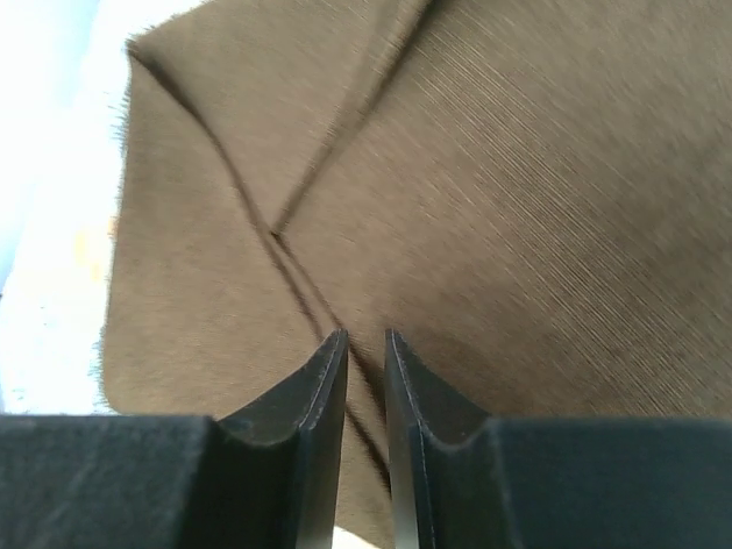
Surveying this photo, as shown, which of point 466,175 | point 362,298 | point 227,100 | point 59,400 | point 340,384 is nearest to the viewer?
point 340,384

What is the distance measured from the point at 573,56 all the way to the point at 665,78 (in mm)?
26

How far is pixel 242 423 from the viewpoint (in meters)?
0.074

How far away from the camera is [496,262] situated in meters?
0.142

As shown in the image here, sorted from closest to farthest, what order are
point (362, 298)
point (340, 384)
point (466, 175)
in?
point (340, 384), point (466, 175), point (362, 298)

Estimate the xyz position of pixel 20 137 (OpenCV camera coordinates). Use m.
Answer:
(-0.320, -0.127, 0.423)

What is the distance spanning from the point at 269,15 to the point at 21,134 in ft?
1.121

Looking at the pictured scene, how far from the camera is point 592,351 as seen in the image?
12.3 centimetres

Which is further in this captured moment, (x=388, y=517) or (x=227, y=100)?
(x=227, y=100)

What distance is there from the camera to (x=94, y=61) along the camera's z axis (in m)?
0.362

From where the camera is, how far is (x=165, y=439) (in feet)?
0.108

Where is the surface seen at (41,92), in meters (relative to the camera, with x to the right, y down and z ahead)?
(-0.287, -0.161, 0.404)

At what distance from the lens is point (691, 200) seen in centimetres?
11.1

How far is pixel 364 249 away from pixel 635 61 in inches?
4.01

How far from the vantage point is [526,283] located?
0.135 meters

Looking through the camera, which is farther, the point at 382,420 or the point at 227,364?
the point at 227,364

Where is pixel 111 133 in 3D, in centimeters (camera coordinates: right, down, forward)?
(-18.6, -10.3, 33.3)

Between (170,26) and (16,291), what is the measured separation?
0.351 meters

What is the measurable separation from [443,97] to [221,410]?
16.5 cm

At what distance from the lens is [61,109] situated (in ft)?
1.326

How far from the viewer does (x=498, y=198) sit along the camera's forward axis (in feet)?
0.468

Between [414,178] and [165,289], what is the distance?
0.147 m

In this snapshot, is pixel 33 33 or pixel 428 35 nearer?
pixel 428 35
